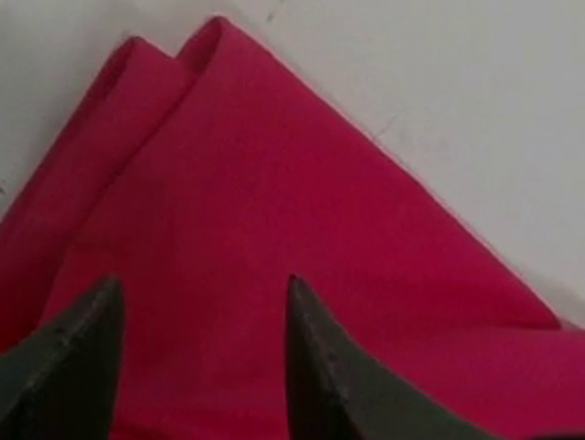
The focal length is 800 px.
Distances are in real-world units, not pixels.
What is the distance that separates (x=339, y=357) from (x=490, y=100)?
0.174 m

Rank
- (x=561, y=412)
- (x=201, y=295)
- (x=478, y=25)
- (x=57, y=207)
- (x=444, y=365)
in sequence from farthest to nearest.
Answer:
1. (x=561, y=412)
2. (x=444, y=365)
3. (x=478, y=25)
4. (x=201, y=295)
5. (x=57, y=207)

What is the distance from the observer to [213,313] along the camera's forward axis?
22.8 centimetres

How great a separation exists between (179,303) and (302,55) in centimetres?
7.7

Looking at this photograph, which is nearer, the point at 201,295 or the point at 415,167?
the point at 201,295

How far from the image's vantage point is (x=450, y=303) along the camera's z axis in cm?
27.3

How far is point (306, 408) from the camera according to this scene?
105 millimetres

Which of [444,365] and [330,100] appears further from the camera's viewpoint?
[444,365]

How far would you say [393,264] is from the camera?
0.256 meters

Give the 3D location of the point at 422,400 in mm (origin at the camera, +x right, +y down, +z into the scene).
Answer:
(15, 20, 92)

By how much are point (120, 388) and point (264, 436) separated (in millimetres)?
54

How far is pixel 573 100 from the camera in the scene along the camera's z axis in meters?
0.278

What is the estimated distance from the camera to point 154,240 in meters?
0.212

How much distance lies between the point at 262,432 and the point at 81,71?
126 millimetres

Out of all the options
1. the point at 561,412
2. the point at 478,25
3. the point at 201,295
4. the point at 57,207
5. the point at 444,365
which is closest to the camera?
the point at 57,207

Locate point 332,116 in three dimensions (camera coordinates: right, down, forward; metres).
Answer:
(0.011, -0.030, 0.229)

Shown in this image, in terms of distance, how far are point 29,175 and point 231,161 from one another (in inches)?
2.10

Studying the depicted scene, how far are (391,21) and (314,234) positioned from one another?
6.6 centimetres

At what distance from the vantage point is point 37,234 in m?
0.198

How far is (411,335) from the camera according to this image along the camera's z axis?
27.1 cm

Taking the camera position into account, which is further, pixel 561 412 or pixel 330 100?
pixel 561 412

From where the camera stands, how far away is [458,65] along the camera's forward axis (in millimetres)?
250

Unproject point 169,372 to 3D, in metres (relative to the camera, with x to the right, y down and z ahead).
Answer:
(-0.036, 0.044, 0.228)
